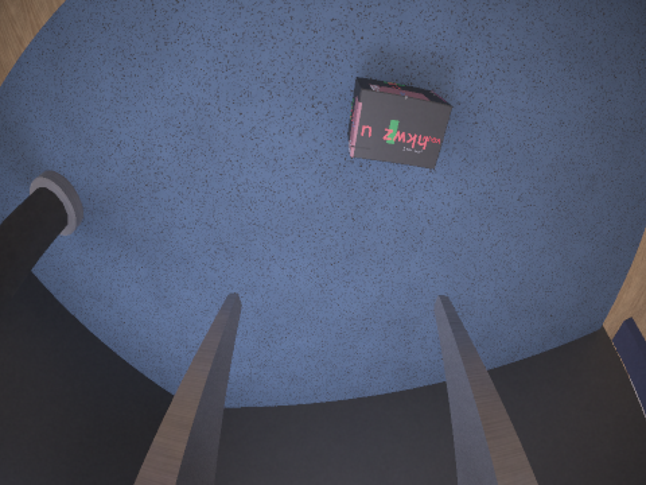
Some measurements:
What's the z-distance of pixel (59, 239) from the camera (cm)? Round it. Format: JSON
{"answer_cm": 34}
Compare pixel (125, 364) with pixel (384, 340): which one is closer to the camera? Format: JSON
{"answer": "pixel (384, 340)"}
Using depth, how far is pixel (412, 266) from the box at (396, 123) (cm)? Round it. Format: JSON
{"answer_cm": 20}
